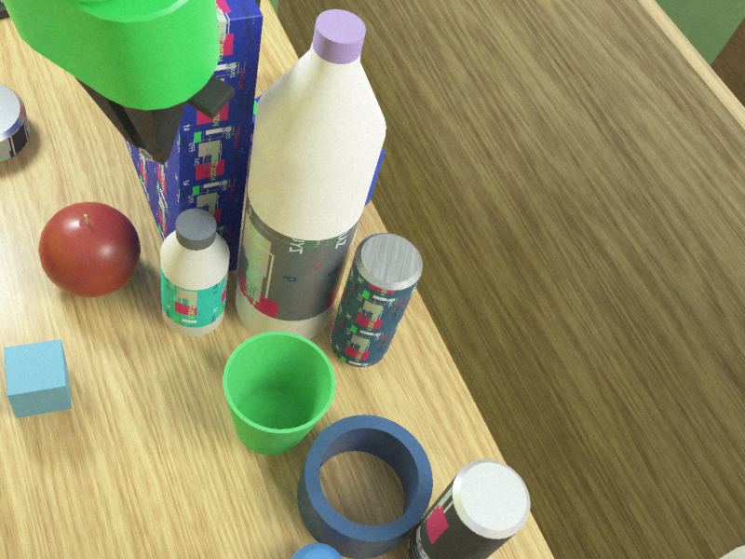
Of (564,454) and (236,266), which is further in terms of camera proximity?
(564,454)

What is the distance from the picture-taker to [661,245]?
0.88 meters

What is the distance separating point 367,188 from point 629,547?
28.50 inches

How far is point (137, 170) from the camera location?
0.77 meters

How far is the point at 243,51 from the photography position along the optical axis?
1.728ft

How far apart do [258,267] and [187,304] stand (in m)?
0.07

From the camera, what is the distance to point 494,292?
4.006ft

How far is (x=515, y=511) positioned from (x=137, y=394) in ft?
1.04

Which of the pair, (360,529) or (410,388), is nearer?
(360,529)

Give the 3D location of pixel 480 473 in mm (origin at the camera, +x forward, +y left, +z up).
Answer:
(534, -71, -128)

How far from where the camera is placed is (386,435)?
2.083ft

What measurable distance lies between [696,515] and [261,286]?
59.8 cm

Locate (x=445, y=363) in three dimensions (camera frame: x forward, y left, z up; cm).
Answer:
(73.2, -6.6, -7.6)

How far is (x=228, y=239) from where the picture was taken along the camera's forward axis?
2.288 ft

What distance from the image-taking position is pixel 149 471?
2.055 feet

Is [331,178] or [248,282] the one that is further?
[248,282]

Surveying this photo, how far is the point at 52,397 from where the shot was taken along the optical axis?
61.7 cm
